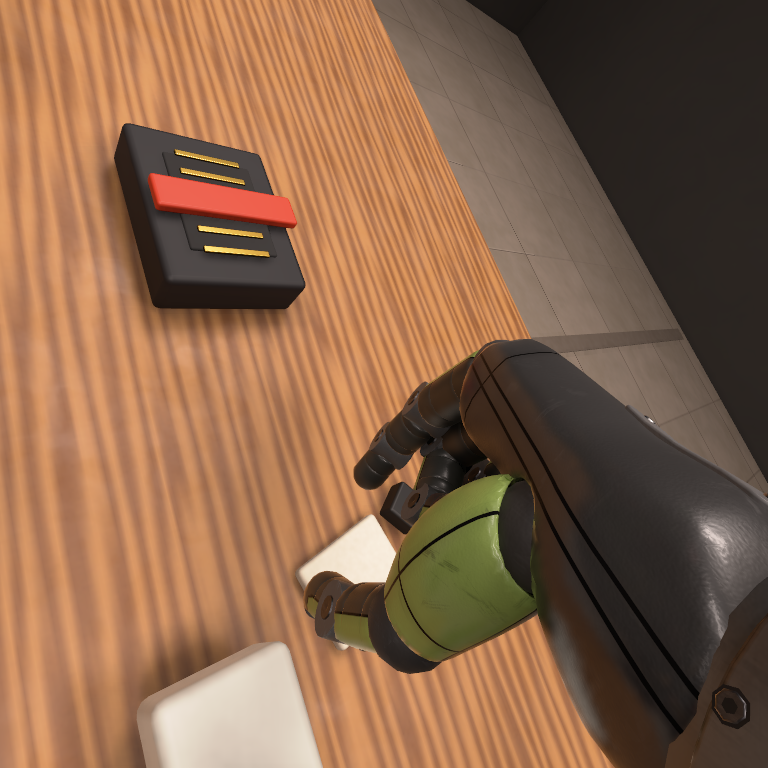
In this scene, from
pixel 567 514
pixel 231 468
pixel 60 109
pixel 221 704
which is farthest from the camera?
pixel 60 109

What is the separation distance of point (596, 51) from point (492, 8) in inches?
40.91

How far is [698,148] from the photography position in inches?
154.11

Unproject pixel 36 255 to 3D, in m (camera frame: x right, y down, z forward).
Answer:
(-0.260, -0.096, 0.368)

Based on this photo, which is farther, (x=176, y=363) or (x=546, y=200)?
(x=546, y=200)

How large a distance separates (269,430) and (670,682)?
0.387 m

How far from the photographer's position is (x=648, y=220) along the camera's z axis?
13.876ft

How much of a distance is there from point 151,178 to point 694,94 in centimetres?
488.4

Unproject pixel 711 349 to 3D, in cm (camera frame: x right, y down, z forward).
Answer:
(265.3, -27.9, 398.2)

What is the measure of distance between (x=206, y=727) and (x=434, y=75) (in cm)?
372.0

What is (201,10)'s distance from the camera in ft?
2.015

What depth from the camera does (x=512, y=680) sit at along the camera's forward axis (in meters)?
0.468

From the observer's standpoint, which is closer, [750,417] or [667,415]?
[667,415]

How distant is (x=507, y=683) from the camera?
0.463 m

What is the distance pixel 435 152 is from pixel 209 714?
83.2cm

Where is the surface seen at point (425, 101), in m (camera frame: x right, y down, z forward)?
(0.251, -1.706, 2.968)

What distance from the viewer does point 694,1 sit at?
12.599 ft

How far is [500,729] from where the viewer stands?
17.22 inches

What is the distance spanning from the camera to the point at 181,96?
530 millimetres

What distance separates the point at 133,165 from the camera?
0.405 meters

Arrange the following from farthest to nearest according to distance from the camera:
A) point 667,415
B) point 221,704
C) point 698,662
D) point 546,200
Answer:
point 546,200 > point 667,415 > point 221,704 > point 698,662

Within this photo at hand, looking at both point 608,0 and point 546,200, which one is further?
point 608,0

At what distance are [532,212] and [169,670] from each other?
340.3cm
